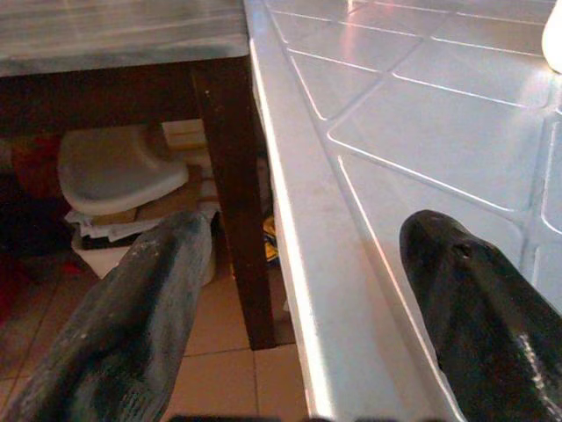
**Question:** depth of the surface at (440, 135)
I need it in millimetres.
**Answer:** approx. 200 millimetres

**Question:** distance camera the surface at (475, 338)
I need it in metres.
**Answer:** approx. 0.068 metres

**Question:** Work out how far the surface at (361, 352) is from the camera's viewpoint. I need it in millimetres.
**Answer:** approx. 107 millimetres

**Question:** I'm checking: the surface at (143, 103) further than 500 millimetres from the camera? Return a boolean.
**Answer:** false

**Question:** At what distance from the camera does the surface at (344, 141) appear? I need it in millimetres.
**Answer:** approx. 200 millimetres

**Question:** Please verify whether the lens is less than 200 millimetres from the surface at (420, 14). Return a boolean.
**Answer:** false

